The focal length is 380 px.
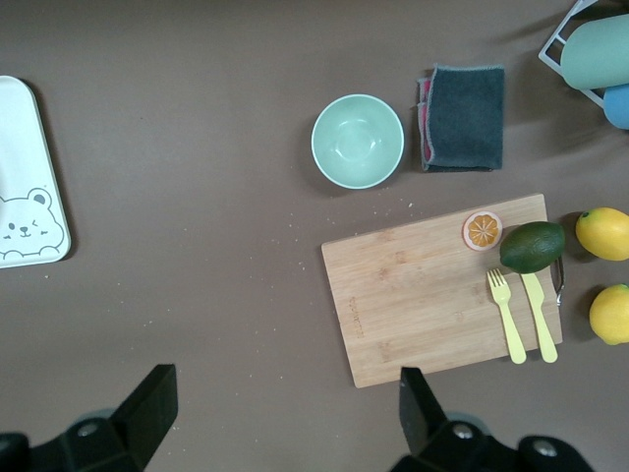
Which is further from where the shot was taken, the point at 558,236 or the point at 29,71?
the point at 29,71

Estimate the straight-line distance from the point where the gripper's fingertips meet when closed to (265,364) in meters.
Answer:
0.47

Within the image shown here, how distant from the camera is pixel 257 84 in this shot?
0.53 meters

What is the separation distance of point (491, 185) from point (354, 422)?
0.43 metres

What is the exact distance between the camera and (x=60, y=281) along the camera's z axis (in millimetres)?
584

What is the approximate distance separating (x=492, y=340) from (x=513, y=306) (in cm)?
6.2

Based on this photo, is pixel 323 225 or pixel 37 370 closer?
pixel 323 225

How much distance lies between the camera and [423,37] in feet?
1.70

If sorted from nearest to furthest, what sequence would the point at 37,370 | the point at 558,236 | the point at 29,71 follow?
the point at 558,236, the point at 29,71, the point at 37,370

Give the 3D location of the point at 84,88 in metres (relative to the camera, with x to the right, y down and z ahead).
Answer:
(-0.330, -0.212, 0.534)

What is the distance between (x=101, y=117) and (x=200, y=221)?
0.666ft

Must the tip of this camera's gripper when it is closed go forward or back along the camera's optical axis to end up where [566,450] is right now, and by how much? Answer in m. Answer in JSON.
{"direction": "back", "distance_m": 0.070}

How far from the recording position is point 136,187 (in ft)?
1.83

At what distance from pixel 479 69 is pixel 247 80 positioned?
0.32m

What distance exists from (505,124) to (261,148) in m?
0.35

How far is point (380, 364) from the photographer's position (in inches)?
23.15

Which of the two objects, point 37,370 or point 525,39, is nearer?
point 525,39

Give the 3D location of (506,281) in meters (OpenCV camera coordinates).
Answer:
(0.279, 0.065, 0.557)

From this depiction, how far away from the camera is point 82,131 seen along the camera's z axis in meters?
0.54

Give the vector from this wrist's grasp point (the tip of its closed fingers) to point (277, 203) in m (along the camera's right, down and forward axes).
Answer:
(-0.047, -0.110, 0.396)

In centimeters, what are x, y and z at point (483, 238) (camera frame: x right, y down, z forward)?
(23.9, 0.1, 54.7)

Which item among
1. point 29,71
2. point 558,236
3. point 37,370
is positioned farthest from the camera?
point 37,370

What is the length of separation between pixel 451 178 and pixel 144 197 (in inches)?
17.72

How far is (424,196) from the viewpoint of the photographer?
1.820 feet

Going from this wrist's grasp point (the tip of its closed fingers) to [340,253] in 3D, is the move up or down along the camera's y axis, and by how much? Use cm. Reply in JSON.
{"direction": "up", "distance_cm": 3.7}

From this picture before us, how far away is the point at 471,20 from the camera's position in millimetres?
513

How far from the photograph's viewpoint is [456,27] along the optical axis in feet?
1.69
